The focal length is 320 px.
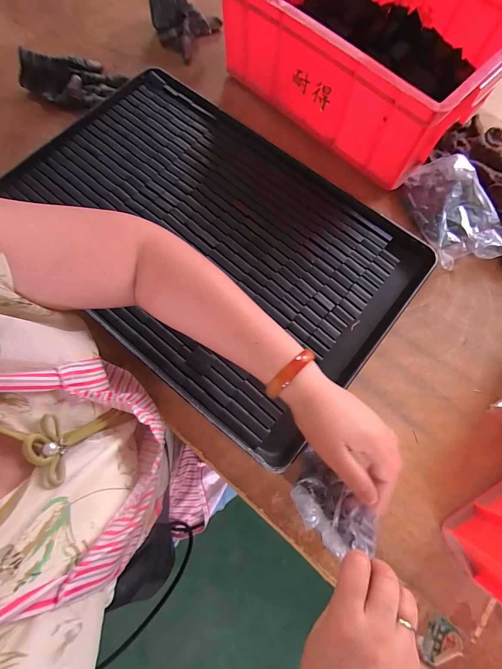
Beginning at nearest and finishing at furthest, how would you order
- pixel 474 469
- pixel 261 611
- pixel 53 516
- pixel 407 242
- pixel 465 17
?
pixel 53 516, pixel 474 469, pixel 407 242, pixel 465 17, pixel 261 611

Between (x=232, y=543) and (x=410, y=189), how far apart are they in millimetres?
1067

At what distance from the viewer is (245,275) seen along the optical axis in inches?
18.38

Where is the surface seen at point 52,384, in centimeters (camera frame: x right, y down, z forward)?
(-15.1, 3.8, 24.5)

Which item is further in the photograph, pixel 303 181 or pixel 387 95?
pixel 303 181

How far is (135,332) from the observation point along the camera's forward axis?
0.44m

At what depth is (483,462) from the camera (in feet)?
1.36

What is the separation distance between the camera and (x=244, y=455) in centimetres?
42.6

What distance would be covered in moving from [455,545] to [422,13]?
0.84m

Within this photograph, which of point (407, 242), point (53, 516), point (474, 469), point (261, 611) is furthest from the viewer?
point (261, 611)

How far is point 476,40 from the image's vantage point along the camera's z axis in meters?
0.55

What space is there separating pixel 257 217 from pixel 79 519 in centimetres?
43.3

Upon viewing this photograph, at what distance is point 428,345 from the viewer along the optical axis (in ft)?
1.52

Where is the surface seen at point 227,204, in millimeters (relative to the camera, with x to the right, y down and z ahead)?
(-36, -203, 504)

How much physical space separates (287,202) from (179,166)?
187 mm

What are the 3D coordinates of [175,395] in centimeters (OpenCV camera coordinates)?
(-10.3, 8.4, 44.0)

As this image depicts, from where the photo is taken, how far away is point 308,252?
0.48m

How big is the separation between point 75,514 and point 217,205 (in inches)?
17.09

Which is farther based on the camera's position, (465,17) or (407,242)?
(465,17)

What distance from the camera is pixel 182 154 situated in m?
0.53

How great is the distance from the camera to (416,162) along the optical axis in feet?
1.75

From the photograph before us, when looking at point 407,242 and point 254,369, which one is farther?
point 407,242

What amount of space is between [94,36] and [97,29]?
3.5cm
